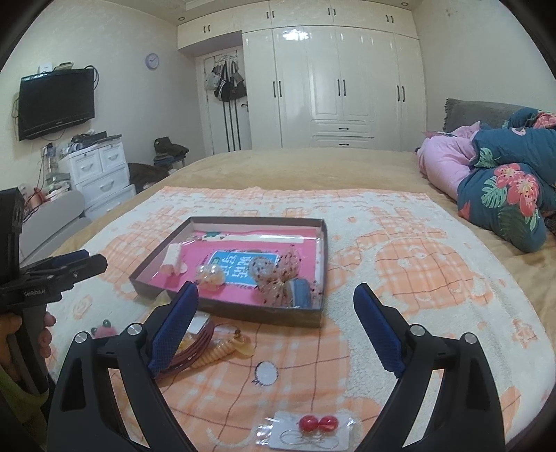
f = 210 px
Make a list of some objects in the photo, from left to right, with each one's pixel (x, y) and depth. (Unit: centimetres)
- white drawer cabinet: [114, 200], 127.6 cm
- pink shallow box: [205, 240], 44.2 cm
- white wardrobe: [337, 86], 210.3 cm

